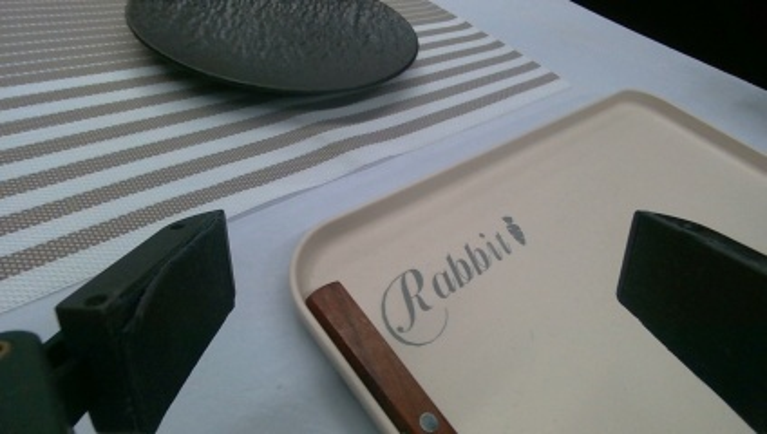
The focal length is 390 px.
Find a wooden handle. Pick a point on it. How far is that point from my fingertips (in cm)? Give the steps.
Where the fingertips would meet: pixel (418, 224), depth ≈ 11.2 cm
Wooden handle: pixel (413, 413), depth ≈ 12.8 cm
Ahead = object depth − fingertip depth = 12.8 − 11.2 = 1.6 cm
Right of the fingertips ≈ 0.0 cm
Down from the fingertips ≈ 6.2 cm
Distance = √(ahead² + right² + down²) = √(1.6² + 0.0² + 6.2²) = 6.4 cm
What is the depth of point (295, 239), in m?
0.18
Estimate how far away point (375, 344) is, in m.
0.14
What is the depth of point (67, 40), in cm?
26.0
